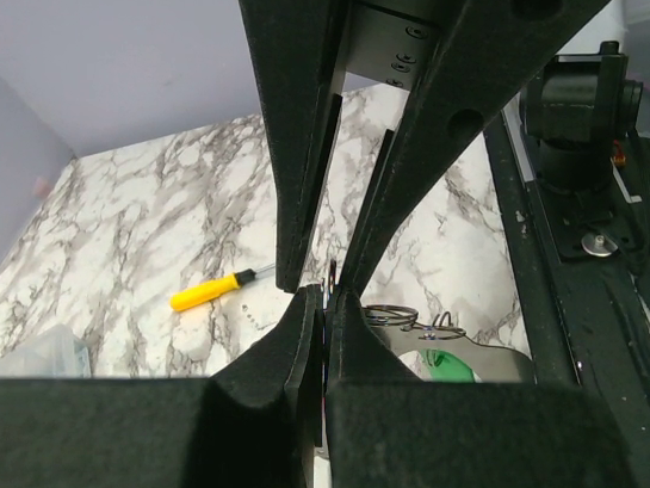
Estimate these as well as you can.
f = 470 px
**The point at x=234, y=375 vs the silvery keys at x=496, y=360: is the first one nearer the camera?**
Yes

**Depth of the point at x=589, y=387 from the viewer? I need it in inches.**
Approximately 13.4 inches

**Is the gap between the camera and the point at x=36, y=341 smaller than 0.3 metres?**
No

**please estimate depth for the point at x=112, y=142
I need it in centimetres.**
Approximately 86.3 centimetres

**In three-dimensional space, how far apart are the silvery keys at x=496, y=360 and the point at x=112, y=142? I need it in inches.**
Approximately 30.3 inches

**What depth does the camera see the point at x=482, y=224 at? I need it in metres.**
Approximately 0.466 metres

